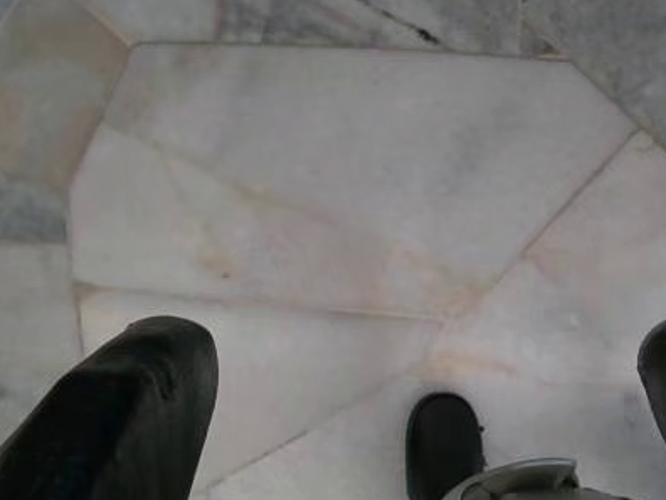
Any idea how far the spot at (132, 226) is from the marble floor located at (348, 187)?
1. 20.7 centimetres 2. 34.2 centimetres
1

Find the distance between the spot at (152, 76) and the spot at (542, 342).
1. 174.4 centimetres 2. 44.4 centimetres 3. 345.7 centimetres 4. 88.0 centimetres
2

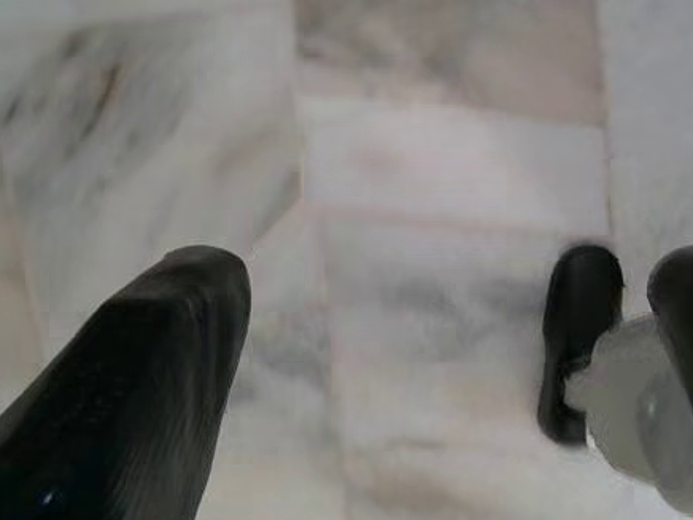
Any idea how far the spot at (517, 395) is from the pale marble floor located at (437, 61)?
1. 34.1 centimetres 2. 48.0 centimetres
1

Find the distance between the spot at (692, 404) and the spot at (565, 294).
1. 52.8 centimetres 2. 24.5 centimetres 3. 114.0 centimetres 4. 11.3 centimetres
1

